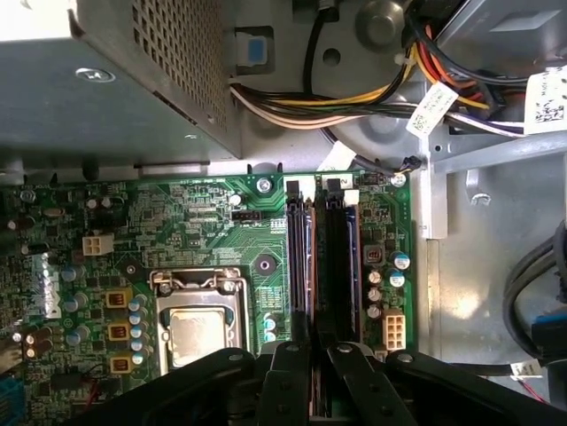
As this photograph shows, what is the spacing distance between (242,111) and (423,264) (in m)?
0.135

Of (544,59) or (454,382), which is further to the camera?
(544,59)

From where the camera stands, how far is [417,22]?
0.125 meters

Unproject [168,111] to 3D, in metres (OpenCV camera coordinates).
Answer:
(-0.029, -0.027, 0.089)

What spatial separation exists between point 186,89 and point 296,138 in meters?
0.104

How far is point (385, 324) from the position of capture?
0.593 feet

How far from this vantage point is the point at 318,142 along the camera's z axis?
19.6cm

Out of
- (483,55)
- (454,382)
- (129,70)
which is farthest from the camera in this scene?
(483,55)

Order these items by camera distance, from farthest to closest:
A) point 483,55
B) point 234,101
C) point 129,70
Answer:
point 234,101, point 483,55, point 129,70

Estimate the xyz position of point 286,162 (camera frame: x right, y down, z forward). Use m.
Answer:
(0.001, -0.030, 0.198)

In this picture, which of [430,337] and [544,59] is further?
[430,337]

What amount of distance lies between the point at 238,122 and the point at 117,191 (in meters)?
0.077

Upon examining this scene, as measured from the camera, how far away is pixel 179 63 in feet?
0.308

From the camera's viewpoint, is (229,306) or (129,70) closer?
(129,70)

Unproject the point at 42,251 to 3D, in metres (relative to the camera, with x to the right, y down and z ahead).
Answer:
(-0.134, 0.019, 0.192)

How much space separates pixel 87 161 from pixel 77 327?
0.093 m

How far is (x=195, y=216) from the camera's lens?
7.57 inches

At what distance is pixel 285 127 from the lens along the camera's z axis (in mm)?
197

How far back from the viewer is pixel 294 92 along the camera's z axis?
0.185 m

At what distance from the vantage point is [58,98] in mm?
73

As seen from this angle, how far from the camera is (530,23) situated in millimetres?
129

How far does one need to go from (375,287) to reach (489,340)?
90mm

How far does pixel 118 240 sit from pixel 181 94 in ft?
0.420
